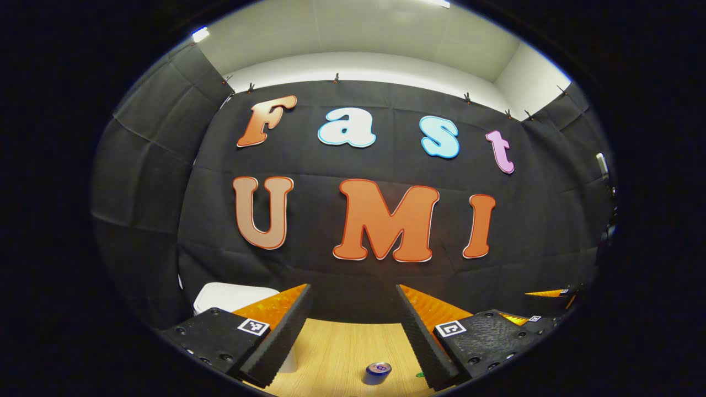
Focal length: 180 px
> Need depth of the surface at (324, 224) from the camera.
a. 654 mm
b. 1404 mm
a. 654 mm
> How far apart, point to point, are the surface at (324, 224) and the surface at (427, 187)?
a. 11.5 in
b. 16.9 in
b. 16.9 in
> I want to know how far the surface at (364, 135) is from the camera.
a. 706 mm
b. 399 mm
a. 706 mm
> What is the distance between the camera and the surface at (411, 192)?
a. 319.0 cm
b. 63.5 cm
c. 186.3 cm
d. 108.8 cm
b. 63.5 cm
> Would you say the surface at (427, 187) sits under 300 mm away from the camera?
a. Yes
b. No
b. No
